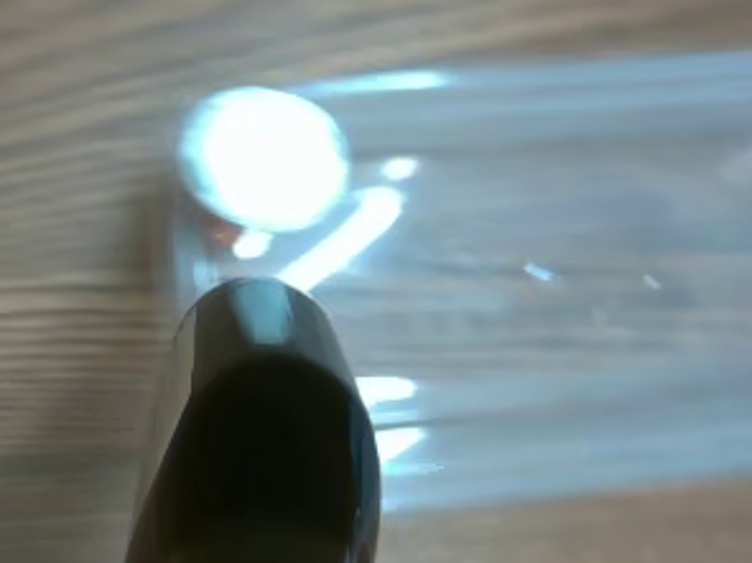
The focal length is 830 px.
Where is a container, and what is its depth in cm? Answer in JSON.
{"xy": [676, 268], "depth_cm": 36.4}
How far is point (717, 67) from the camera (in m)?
0.360
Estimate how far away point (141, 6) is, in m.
0.332
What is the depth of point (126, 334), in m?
0.340
